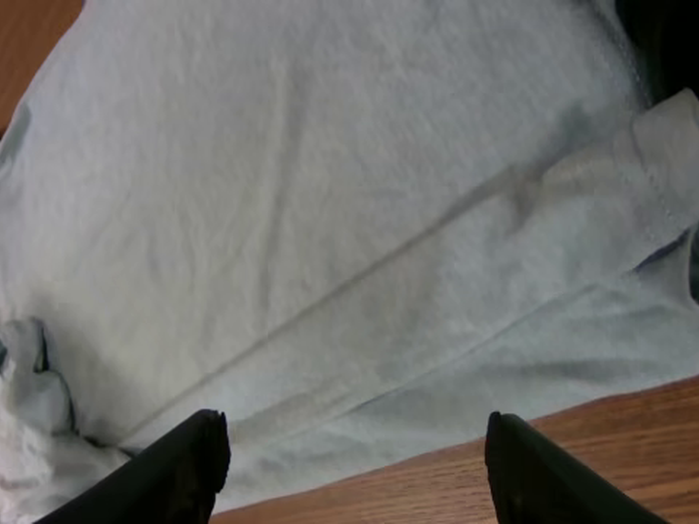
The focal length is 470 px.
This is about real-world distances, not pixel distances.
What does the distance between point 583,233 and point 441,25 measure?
103 millimetres

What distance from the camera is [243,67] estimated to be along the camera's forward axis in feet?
0.795

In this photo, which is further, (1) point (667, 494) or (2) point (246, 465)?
(2) point (246, 465)

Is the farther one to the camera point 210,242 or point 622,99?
point 210,242

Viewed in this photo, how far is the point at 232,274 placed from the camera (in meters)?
0.265

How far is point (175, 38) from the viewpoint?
26.6cm

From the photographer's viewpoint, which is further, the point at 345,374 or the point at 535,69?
the point at 345,374

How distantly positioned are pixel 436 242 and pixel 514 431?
122mm

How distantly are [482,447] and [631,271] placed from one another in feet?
0.334

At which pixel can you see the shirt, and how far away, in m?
(303, 173), 0.231 m

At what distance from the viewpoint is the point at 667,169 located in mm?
121

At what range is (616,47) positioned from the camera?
15.4 centimetres

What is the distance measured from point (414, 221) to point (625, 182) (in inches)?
3.51

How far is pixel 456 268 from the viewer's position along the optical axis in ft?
0.630

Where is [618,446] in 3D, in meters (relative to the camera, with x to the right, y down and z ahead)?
(0.099, 0.068, 0.171)

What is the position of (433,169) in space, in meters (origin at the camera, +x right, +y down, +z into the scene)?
(0.035, -0.038, 0.196)

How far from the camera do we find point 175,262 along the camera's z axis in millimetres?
290

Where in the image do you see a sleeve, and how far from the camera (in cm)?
(666, 160), 12.2 cm

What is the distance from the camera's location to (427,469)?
21.4 cm
